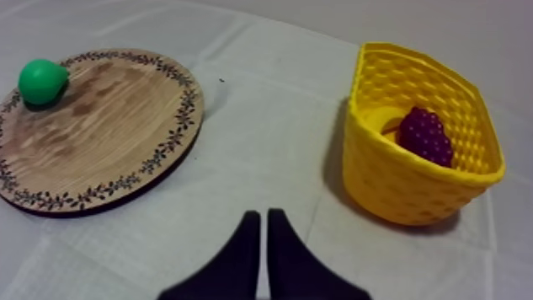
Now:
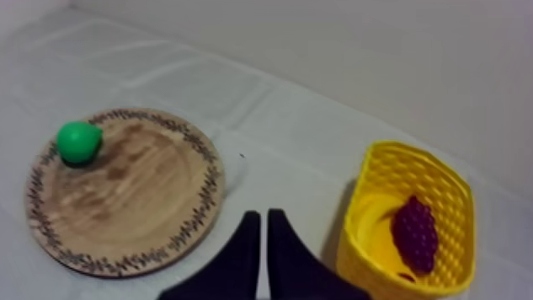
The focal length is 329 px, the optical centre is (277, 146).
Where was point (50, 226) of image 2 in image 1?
[6, 169]
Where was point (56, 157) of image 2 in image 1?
[19, 103]
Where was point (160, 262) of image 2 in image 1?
[129, 188]
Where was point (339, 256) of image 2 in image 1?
[345, 161]
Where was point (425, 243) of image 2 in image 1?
[439, 148]
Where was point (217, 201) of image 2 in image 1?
[196, 120]
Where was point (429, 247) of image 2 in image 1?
[444, 152]
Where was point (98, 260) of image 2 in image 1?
[58, 196]
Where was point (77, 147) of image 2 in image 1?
[39, 83]
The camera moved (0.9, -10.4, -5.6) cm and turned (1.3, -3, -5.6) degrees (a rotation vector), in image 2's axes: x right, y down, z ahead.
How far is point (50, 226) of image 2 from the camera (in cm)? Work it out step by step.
Same point in image 1: (6, 169)
Lens distortion: too large to triangulate
Estimated depth ≈ 35.3 cm
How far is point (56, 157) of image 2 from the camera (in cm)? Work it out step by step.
Same point in image 1: (19, 103)
Lens distortion: too large to triangulate
Estimated depth ≈ 43.0 cm
